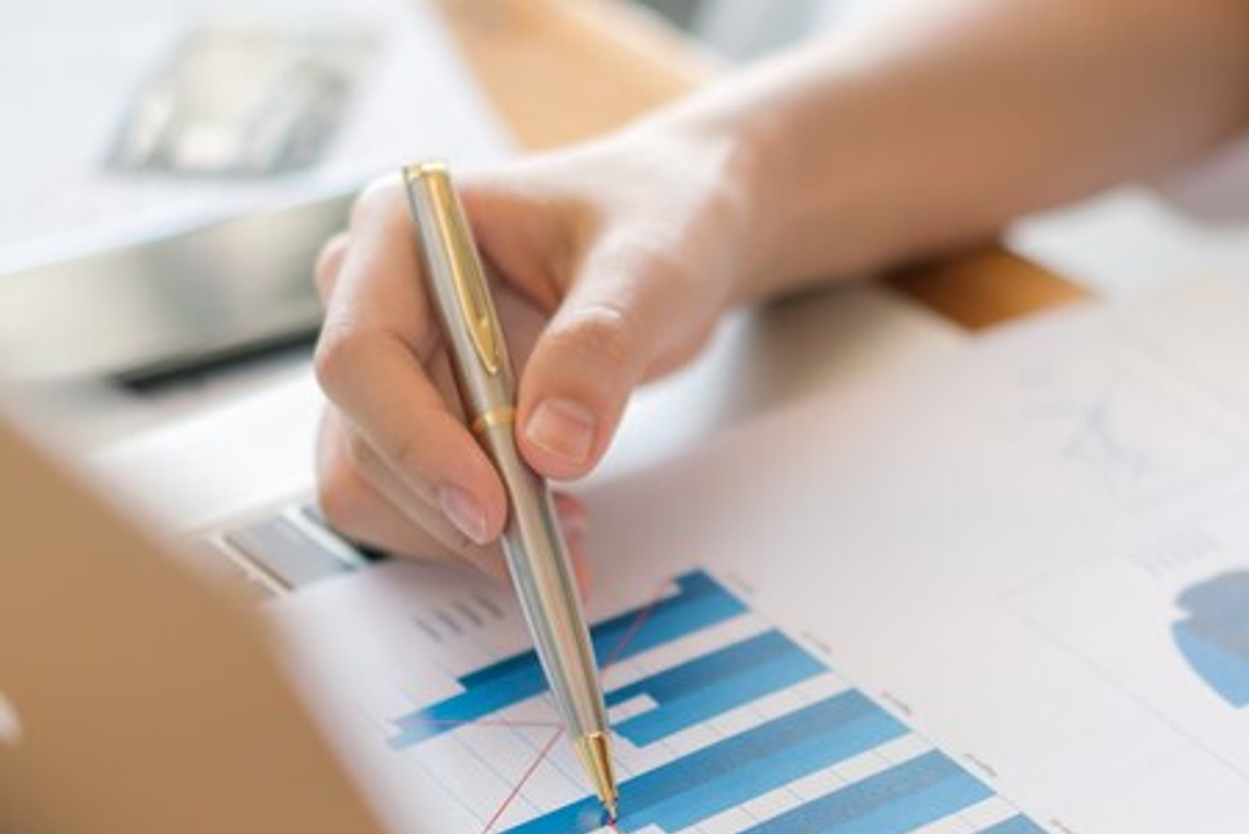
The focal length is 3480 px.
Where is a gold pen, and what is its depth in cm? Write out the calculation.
Position in the image: (522, 483)
Edges: (422, 167), (610, 815)
Size in the image = √((610 - 422)² + (815 - 167)²) = 675 px
Actual size ≈ 12.1 cm
Distance from the camera = focal length × actual size / size in the image = 3480 × 12.1 / 675 = 62.4 cm
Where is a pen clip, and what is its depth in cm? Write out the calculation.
Position in the image: (461, 261)
Edges: (427, 162), (497, 372)
Size in the image = √((497 - 427)² + (372 - 162)²) = 221 px
Actual size ≈ 4.1 cm
Distance from the camera = focal length × actual size / size in the image = 3480 × 4.1 / 221 = 64.6 cm
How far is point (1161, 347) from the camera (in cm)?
72.5
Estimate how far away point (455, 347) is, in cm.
63.7
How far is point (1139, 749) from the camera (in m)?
0.597
